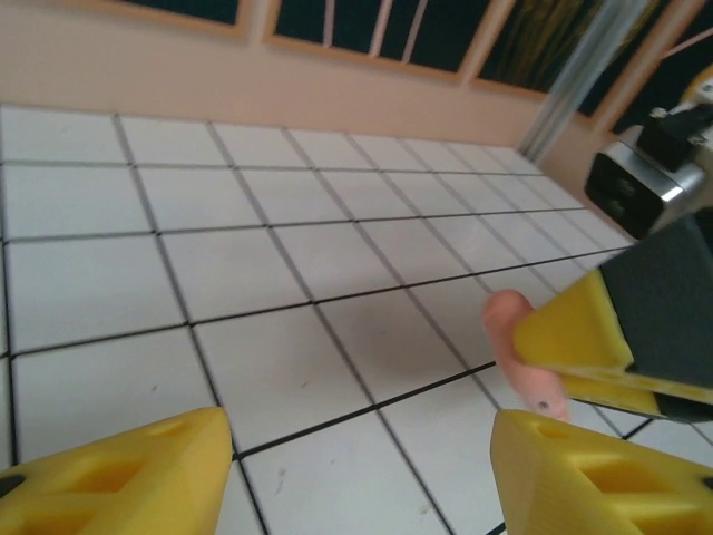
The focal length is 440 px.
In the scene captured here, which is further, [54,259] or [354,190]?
[354,190]

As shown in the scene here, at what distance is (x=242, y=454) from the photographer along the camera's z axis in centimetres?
25.1

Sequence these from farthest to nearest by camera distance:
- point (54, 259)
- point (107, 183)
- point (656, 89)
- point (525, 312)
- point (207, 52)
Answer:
point (656, 89) > point (207, 52) > point (107, 183) > point (54, 259) > point (525, 312)

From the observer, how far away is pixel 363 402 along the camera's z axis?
0.305m

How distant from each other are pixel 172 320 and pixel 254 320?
0.057 metres

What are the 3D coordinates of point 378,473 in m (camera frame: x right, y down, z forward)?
(0.015, 0.125, 0.270)

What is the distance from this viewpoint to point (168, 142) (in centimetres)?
46.5

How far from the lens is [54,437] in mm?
225

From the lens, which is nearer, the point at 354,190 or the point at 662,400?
the point at 662,400

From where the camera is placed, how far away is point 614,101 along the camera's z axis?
0.762m

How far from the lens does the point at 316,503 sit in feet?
0.802

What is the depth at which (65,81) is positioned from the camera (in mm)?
428

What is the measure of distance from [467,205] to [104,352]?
0.471m

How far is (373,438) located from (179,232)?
0.750 feet

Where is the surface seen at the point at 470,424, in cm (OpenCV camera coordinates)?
(8.6, 11.3, 32.3)

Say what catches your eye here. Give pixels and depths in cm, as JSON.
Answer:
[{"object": "held case", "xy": [505, 317], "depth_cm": 17.3}]

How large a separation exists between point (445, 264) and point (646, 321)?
33.6cm

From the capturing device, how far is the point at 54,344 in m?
0.261
